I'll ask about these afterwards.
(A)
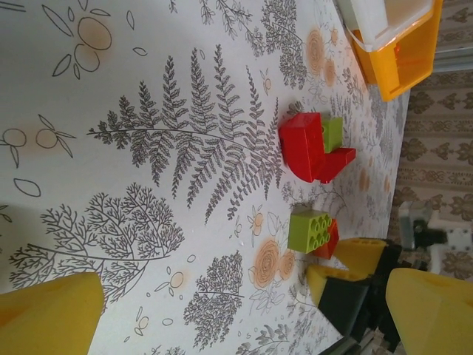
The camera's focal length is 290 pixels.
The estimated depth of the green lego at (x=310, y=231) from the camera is 25.5 cm.
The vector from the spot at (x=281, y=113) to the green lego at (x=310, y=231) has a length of 10.8 cm.
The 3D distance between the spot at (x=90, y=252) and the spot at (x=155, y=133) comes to 5.8 cm.
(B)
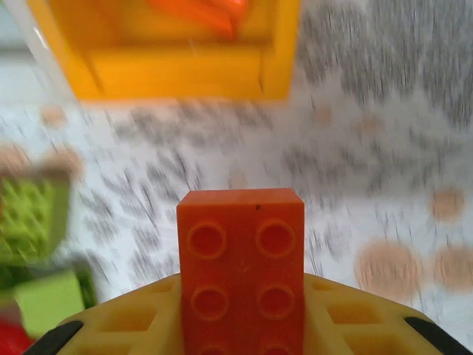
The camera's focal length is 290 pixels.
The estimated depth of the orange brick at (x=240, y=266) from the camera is 7.2 cm.
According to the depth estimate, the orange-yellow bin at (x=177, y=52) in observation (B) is 14.9 cm from the camera.
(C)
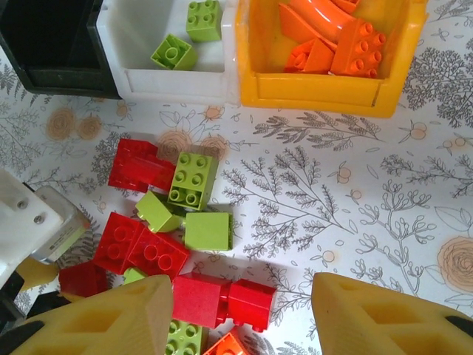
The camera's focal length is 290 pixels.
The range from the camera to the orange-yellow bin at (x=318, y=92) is 22.2 cm.
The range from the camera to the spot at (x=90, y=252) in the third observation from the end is 11.6 cm.
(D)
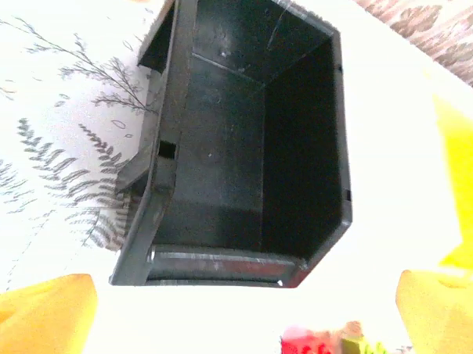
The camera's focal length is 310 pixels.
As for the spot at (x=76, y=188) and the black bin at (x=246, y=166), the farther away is the black bin at (x=246, y=166).
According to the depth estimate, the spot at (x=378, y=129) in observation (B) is 18.1 cm from the camera.
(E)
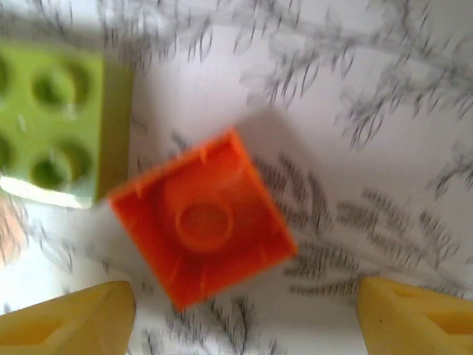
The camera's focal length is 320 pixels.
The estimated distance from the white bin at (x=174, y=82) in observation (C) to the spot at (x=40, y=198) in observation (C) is 13.8 cm.
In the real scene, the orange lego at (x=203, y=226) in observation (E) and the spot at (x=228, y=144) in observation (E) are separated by 2.0 cm, point to point.
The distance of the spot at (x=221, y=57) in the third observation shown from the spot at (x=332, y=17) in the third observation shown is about 11.0 cm.
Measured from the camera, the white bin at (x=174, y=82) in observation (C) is 25.1 cm away.
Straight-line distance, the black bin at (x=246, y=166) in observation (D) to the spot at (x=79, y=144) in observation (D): 11.7 cm.
